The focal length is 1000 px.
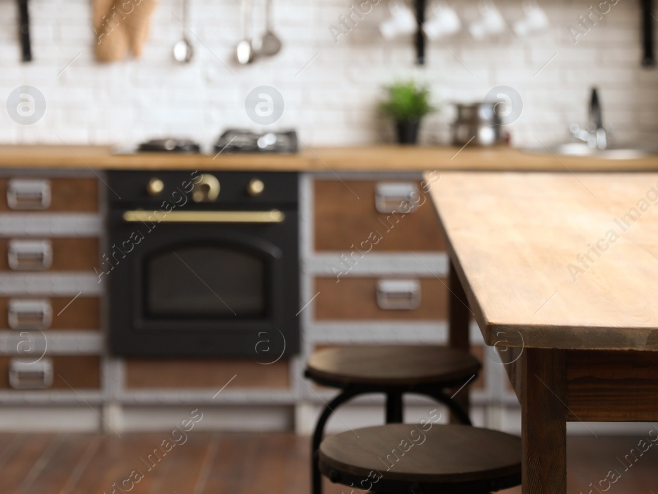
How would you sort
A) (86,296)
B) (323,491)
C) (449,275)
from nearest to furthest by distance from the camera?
(449,275), (323,491), (86,296)

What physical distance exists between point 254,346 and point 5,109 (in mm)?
1608

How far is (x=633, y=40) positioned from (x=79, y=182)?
233 cm

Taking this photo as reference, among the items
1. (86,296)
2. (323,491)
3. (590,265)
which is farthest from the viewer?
(86,296)

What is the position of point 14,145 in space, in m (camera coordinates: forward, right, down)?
(4.29, -1.32, -0.43)

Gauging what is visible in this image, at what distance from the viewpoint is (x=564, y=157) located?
11.8ft

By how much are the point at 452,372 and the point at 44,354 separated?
2.11 m

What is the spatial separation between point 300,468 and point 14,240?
52.5 inches

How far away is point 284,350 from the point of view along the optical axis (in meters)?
3.67

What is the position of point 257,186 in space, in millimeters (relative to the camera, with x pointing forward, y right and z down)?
(3594, -253, -216)

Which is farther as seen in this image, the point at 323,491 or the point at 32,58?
the point at 32,58

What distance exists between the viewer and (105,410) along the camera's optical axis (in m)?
3.77

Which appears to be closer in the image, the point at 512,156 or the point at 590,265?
the point at 590,265

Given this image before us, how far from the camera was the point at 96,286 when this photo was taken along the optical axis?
146 inches

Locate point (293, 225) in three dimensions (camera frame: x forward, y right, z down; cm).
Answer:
(363, -13, -8)

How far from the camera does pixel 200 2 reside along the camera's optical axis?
4.25 m

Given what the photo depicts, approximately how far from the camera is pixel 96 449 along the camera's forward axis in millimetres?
3588

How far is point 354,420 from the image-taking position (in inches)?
148

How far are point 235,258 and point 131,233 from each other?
1.25ft

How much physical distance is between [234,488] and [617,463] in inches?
50.4

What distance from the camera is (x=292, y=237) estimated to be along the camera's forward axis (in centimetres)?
363

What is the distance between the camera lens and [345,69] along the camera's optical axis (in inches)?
167
